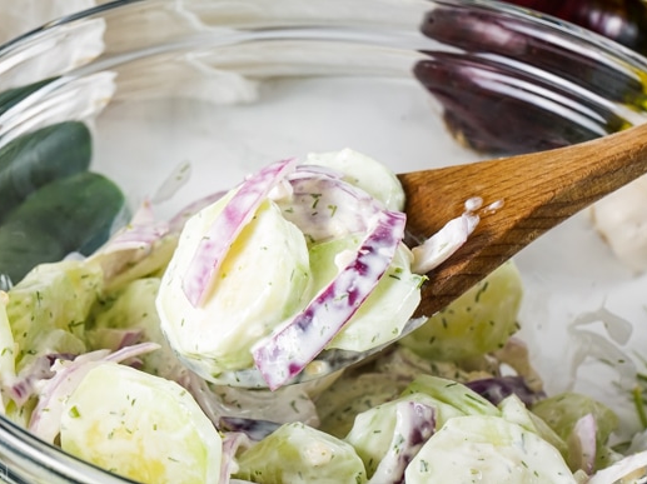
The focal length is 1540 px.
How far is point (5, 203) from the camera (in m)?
0.47
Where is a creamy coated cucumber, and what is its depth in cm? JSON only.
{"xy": [235, 290], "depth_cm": 38.8}
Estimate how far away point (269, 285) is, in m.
0.38
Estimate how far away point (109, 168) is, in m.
0.51
